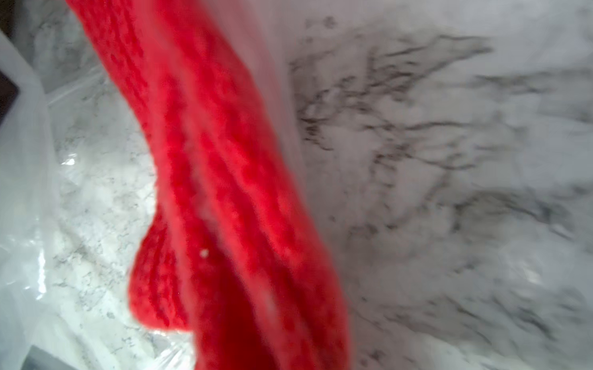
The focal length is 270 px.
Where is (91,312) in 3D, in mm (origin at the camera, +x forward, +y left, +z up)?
(245, 173, -101)

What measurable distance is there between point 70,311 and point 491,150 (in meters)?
0.347

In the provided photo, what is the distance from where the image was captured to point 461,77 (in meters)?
0.087

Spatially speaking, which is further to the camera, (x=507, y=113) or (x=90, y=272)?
(x=90, y=272)

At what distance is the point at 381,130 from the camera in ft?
0.336

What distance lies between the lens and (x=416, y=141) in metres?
0.097

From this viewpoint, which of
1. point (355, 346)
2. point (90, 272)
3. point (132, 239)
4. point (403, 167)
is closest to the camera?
point (403, 167)

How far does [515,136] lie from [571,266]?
0.140 ft

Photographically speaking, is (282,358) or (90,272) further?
(90,272)

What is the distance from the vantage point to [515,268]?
9.0cm

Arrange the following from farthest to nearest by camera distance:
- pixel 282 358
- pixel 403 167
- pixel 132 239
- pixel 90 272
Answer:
pixel 90 272 > pixel 132 239 > pixel 403 167 > pixel 282 358

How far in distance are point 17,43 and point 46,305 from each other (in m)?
0.230

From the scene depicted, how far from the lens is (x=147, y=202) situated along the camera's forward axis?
0.597 ft

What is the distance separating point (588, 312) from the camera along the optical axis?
8.2 cm

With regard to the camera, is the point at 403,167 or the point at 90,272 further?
the point at 90,272

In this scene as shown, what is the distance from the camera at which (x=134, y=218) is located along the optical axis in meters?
0.192

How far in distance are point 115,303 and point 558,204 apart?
277 mm

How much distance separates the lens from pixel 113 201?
0.200m

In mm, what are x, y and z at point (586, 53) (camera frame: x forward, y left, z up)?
(71, -85, 36)

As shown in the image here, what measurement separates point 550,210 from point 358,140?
0.219 feet

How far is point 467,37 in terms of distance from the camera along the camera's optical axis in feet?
0.275

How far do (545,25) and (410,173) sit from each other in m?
0.058

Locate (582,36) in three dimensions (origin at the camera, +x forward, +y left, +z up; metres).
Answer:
(0.071, -0.083, 0.040)
